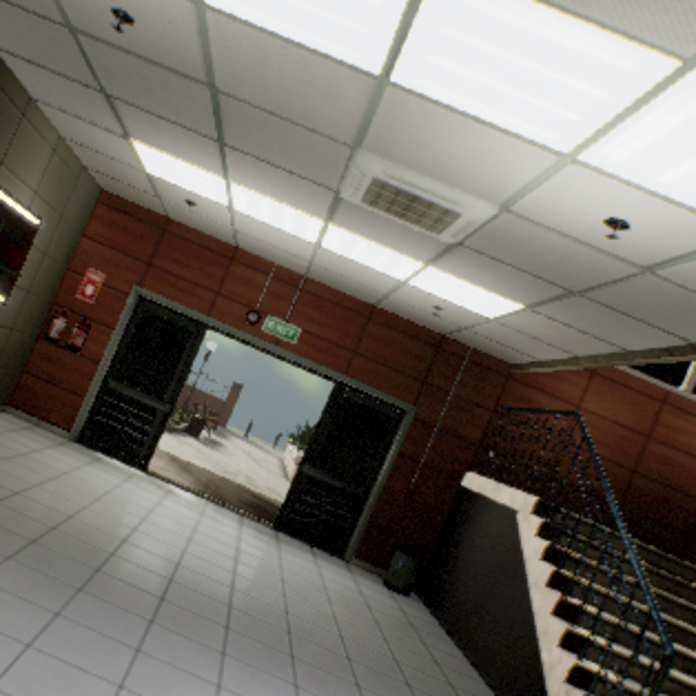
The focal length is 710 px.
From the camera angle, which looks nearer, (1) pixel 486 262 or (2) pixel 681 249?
(2) pixel 681 249

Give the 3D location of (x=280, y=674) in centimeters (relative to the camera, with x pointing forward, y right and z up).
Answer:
(445, -45, -211)

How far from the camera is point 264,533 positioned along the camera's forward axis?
8854 mm

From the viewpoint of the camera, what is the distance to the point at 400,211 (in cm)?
535

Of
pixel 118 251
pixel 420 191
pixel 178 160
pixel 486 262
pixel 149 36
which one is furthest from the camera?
pixel 118 251

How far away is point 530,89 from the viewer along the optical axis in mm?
3295

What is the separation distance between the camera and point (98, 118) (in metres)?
6.18

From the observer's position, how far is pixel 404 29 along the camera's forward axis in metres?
3.21

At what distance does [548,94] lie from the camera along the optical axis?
3279mm

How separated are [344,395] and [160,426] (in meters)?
2.57

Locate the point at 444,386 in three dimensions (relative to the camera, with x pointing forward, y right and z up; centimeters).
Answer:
(976, 121, -54)

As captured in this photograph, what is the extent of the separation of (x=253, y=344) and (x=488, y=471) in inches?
141

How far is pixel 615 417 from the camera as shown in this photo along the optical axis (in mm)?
10029

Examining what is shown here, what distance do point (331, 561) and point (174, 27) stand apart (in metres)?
6.80

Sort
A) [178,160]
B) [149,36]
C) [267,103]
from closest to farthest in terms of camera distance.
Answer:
[149,36], [267,103], [178,160]

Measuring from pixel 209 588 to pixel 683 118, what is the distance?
4469mm

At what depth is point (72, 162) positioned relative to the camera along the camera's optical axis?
7956mm

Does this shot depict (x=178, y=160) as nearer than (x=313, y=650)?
No

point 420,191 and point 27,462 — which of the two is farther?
point 27,462

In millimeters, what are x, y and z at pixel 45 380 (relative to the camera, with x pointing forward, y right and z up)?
(9064, -4109, -438)

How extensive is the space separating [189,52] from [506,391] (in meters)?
6.84

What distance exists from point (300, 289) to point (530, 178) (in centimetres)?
570

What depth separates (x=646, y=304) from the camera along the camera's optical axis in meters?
5.48
